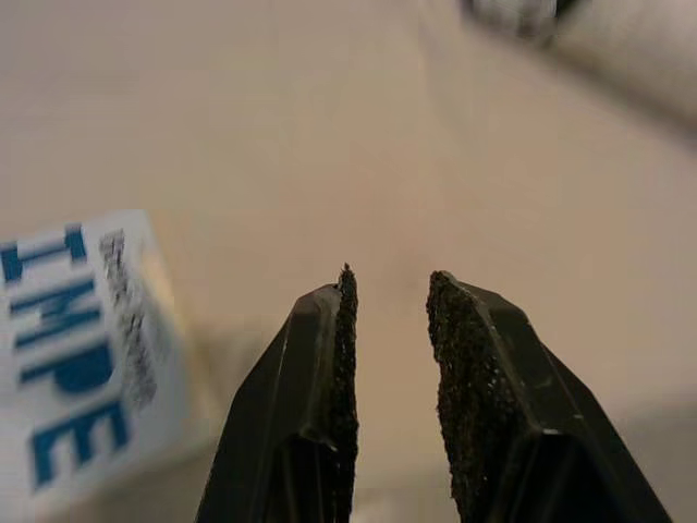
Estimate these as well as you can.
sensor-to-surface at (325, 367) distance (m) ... 0.068
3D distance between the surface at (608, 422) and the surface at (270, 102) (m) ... 0.286
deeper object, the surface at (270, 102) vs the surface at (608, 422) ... surface at (270, 102)
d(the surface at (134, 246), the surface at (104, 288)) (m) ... 0.027
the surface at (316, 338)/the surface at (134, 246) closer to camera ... surface at (316, 338)
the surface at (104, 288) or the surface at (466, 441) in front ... surface at (466, 441)
